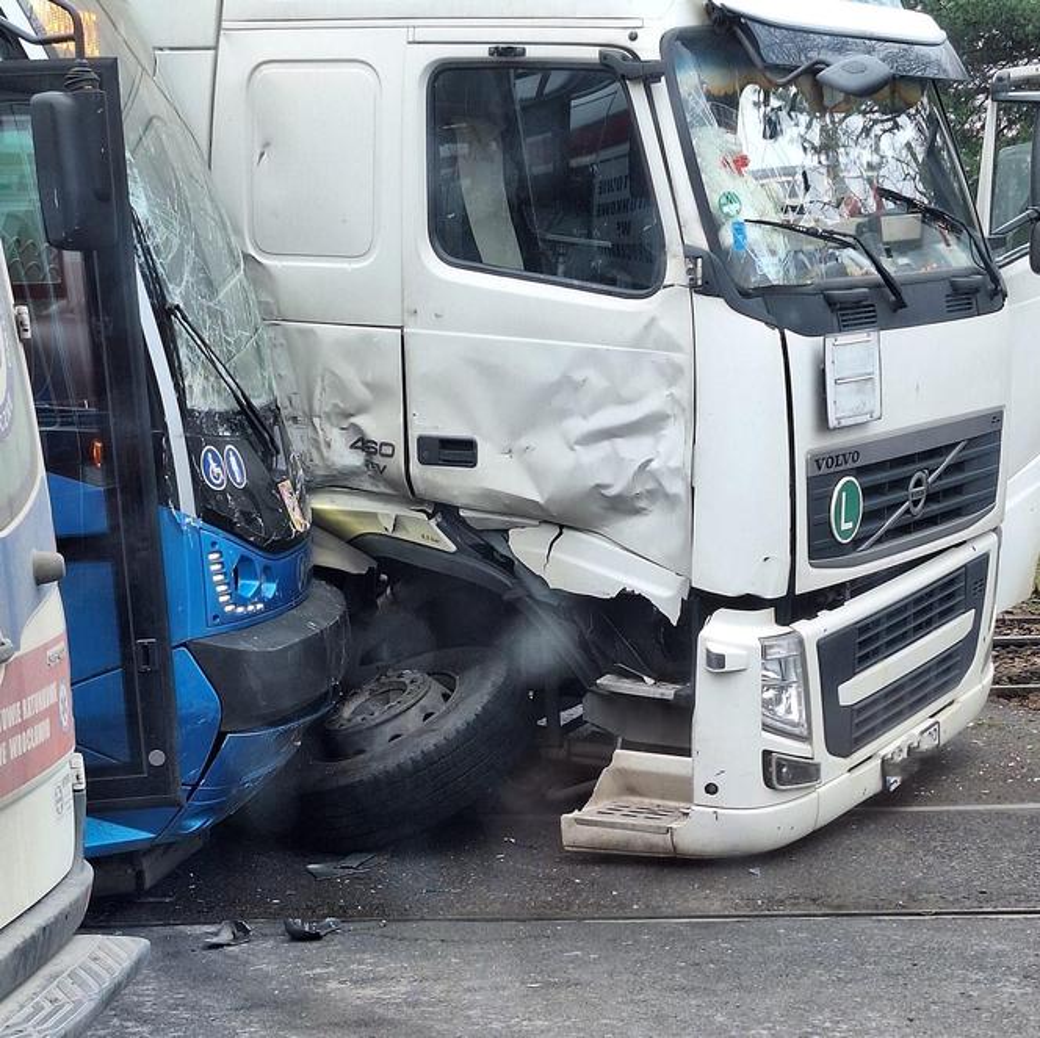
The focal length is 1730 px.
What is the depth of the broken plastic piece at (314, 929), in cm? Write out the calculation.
Edge pixels: (284, 929), (338, 930)
Real size ≈ 16.5 cm
Size in the image = √((338 - 284)² + (930 - 929)²) = 54 px
Distance from the camera = focal length × real size / size in the image = 1730 × 16.5 / 54 = 528.6 cm
